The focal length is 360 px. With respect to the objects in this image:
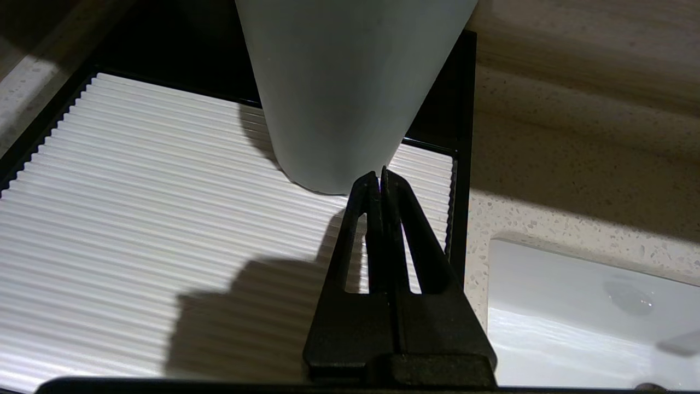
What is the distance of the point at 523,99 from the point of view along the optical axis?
27.8cm

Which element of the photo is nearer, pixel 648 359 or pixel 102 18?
pixel 102 18

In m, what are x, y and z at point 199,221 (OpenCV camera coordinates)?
(-0.065, 0.008, 0.154)

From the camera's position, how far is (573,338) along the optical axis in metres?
0.35

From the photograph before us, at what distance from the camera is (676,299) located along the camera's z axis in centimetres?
27.3

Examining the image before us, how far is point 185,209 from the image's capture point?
0.15 meters

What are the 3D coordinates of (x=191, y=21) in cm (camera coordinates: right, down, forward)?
(-8.3, -9.5, 18.5)

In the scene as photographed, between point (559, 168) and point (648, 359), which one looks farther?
point (648, 359)

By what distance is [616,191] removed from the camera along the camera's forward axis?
27.2 centimetres

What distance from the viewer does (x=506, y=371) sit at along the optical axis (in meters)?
0.33

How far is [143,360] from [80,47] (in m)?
0.22

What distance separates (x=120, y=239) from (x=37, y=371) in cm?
5.1

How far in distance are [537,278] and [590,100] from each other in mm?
145

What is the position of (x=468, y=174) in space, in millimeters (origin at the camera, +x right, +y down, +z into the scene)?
(61, -14, 184)

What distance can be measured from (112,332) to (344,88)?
0.396ft

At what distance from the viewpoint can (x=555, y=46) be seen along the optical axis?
248mm

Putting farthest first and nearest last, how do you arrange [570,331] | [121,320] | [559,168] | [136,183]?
[570,331] > [559,168] > [136,183] > [121,320]

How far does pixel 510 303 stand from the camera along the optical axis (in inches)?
13.28

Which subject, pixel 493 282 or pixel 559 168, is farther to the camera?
pixel 493 282

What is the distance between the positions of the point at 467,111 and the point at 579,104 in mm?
132

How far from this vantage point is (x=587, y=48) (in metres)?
0.24

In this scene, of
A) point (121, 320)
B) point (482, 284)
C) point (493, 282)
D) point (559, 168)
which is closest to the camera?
point (121, 320)

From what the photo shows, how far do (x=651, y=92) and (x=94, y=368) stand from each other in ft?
1.21
